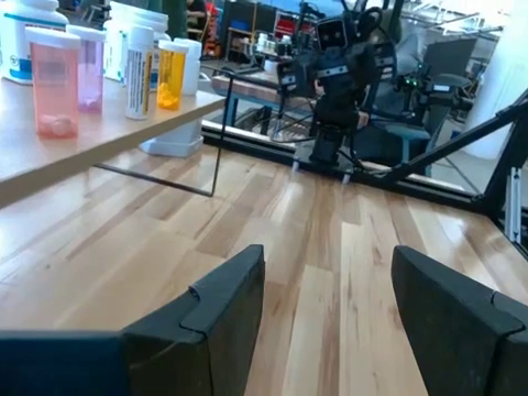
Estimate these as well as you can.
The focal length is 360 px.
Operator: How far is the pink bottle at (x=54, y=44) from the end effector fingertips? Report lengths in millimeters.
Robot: 209 millimeters
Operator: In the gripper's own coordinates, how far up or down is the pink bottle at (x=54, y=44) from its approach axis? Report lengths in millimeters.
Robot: up: 71 millimeters
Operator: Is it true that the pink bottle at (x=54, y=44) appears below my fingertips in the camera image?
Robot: no
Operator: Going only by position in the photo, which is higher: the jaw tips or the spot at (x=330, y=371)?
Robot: the jaw tips
